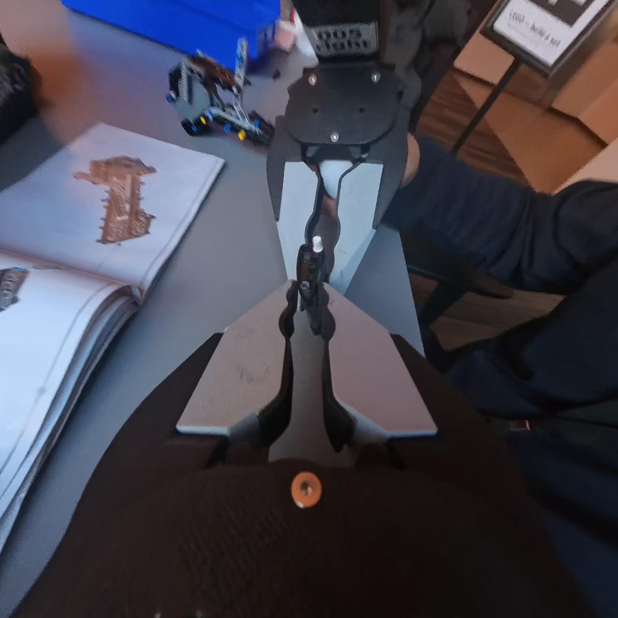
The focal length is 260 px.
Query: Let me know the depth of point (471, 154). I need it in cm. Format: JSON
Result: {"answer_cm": 270.0}
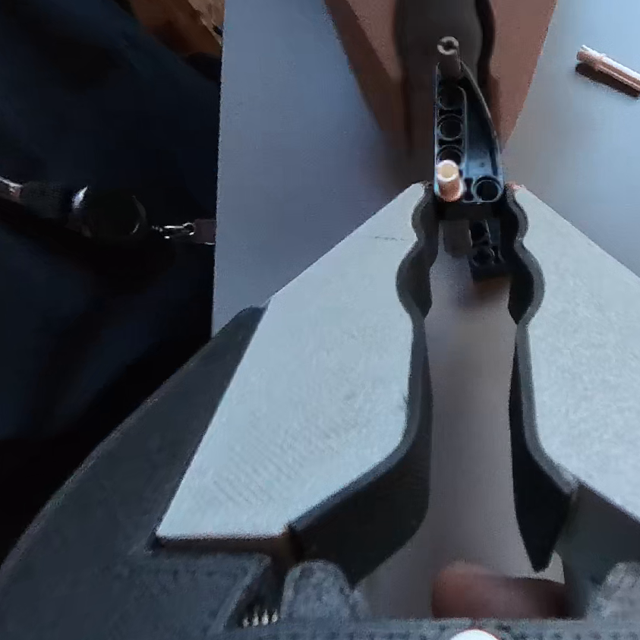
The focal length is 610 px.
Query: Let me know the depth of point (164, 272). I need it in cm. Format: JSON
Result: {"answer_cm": 31.4}
